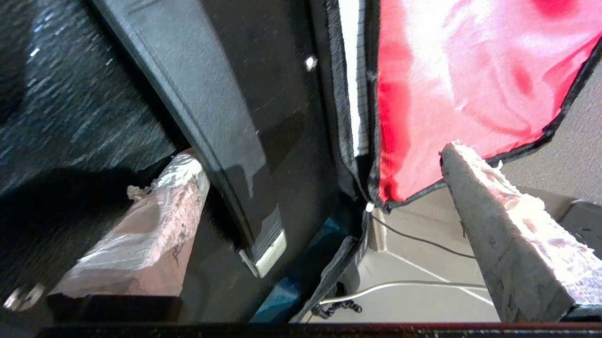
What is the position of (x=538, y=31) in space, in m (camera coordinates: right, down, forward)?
(0.149, -0.089, 0.192)

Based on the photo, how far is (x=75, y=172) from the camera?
97 millimetres

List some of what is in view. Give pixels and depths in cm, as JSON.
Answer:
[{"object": "case", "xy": [221, 117], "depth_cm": 12.1}]

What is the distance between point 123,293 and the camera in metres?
0.06

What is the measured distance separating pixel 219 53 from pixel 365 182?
15.7cm

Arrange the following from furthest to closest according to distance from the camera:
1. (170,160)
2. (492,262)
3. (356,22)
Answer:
(356,22), (170,160), (492,262)

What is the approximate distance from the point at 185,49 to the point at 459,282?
28.78 inches

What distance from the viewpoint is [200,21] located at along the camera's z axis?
102 millimetres

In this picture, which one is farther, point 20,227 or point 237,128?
point 237,128

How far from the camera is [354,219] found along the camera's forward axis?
0.25 m

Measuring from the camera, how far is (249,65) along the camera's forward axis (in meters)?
0.14

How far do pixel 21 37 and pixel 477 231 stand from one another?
0.14 metres

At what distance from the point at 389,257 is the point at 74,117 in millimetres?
753

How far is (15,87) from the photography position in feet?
0.26

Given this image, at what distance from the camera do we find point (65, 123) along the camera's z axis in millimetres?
90

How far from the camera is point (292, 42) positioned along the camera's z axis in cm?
15.4

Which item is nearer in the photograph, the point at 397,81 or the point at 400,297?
the point at 397,81

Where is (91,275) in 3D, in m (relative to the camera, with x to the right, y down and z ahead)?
(-0.046, 0.022, 0.065)
